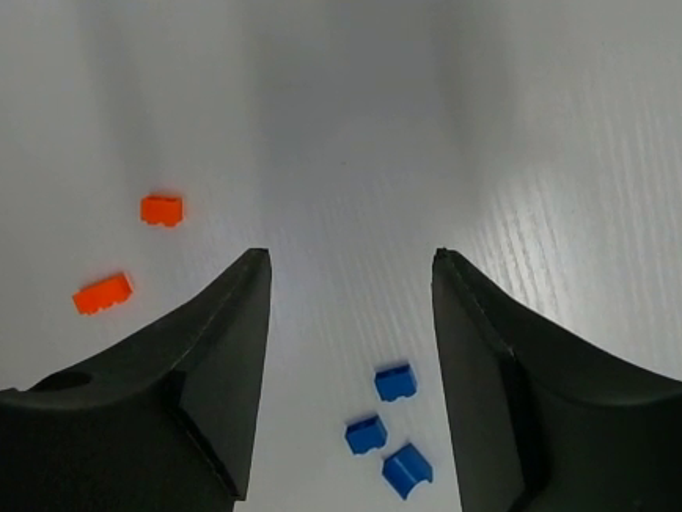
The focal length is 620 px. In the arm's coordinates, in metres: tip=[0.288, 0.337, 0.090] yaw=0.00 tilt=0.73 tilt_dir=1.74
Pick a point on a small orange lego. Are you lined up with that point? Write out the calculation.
Small orange lego: pixel (107, 292)
Spot straight below the gripper: (390, 192)
Gap right in the picture: about -0.126 m
Gap up in the picture: about -0.048 m
Picture right, in the arm's axes = (cos(yaw), sin(yaw)) = (cos(0.00), sin(0.00)) = (1.000, 0.000)
Picture up, in the arm's axes = (-sin(yaw), cos(yaw)) = (0.000, 1.000)
Move = gap right * picture right + gap up * picture up = -0.126 * (1.000, 0.000) + (-0.048) * (0.000, 1.000) = (-0.126, -0.048) m
Goal = tip + move = (0.288, 0.337) + (-0.126, -0.048) = (0.162, 0.289) m
Length of the move = sqrt((-0.126)^2 + (-0.048)^2) = 0.135 m
Lined up (within 0.02 m)? 0.135 >= 0.02, so no
